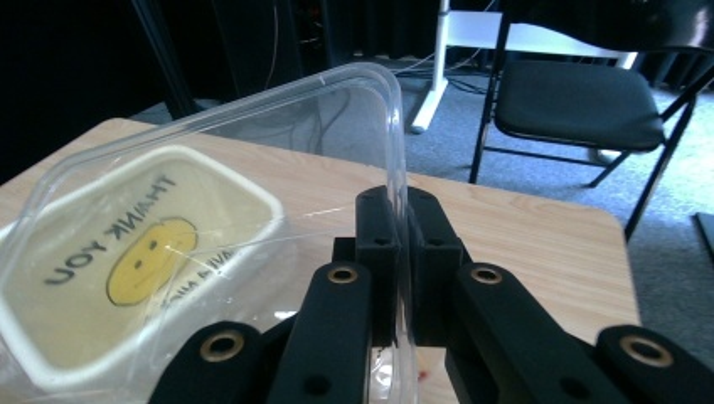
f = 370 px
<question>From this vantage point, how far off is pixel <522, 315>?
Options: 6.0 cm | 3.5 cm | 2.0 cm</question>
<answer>6.0 cm</answer>
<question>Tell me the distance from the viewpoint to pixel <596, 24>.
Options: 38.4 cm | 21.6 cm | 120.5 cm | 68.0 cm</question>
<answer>68.0 cm</answer>
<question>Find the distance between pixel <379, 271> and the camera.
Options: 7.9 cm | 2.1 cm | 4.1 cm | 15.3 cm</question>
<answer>7.9 cm</answer>
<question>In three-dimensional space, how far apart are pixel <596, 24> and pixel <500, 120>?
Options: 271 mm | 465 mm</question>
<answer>271 mm</answer>
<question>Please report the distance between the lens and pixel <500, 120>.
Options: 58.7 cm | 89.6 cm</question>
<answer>89.6 cm</answer>
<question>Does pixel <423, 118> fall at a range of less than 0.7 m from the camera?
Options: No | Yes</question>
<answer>No</answer>
